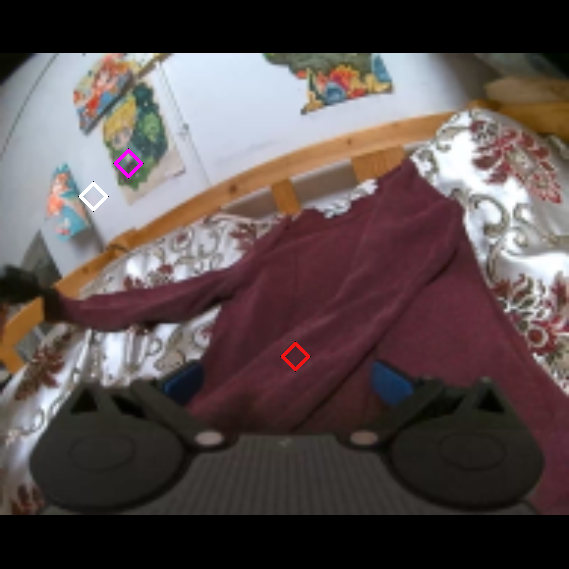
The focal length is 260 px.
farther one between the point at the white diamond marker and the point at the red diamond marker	point at the white diamond marker
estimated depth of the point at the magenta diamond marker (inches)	25
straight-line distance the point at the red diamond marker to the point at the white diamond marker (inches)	38
